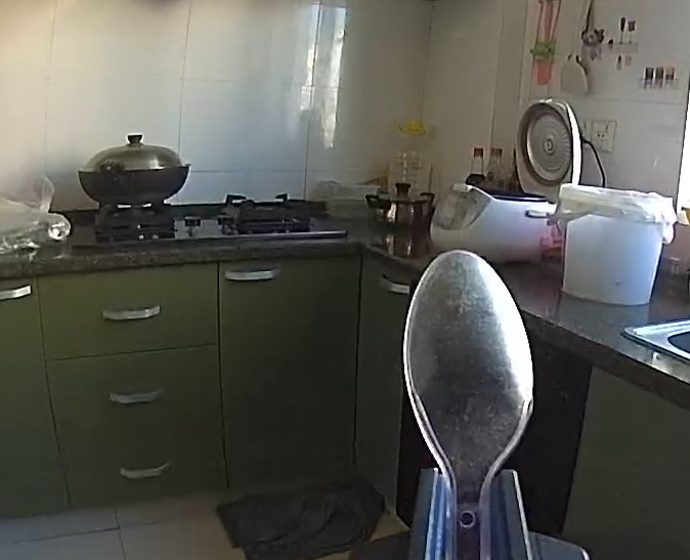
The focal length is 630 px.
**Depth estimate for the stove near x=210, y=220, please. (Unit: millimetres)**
1811 millimetres

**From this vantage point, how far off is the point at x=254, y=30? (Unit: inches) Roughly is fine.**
79 inches

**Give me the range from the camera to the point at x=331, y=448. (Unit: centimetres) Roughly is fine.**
184 centimetres

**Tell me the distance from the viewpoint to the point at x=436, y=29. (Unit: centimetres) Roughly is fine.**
220 centimetres

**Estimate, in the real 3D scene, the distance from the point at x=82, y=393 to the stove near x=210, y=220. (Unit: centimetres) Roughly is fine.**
61 centimetres

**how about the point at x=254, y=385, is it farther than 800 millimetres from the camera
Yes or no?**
Yes

